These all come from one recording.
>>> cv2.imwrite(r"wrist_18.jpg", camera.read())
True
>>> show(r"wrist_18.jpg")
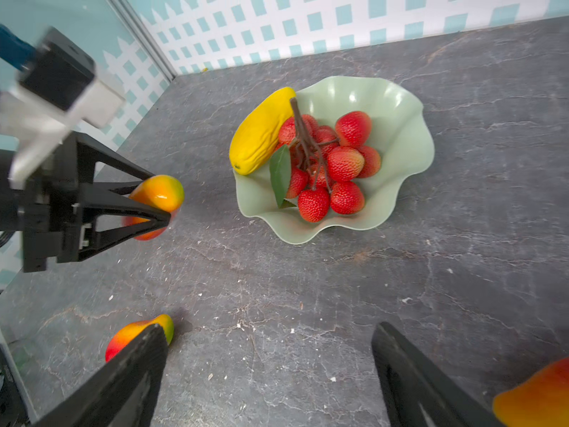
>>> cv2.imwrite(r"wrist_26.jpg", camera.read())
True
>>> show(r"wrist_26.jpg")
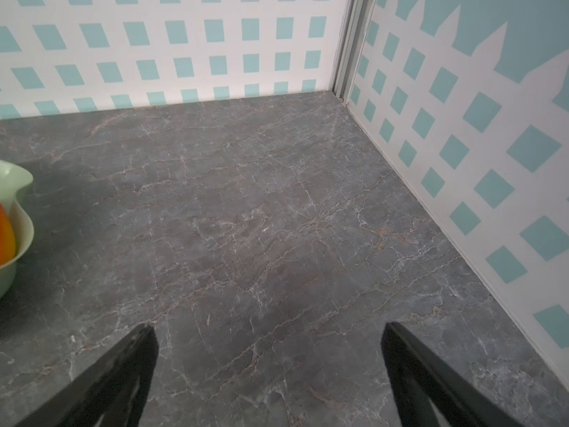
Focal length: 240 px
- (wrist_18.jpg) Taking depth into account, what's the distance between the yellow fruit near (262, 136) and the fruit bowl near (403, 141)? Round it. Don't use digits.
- Sixteen centimetres
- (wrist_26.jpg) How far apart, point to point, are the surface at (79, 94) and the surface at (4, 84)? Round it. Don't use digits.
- Ten centimetres
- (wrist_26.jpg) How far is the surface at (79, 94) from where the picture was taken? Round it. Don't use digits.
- Thirty-nine centimetres
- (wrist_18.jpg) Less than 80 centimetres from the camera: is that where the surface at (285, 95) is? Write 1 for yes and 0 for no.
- 1
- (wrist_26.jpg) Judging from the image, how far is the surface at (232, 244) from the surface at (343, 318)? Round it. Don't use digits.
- Thirteen centimetres
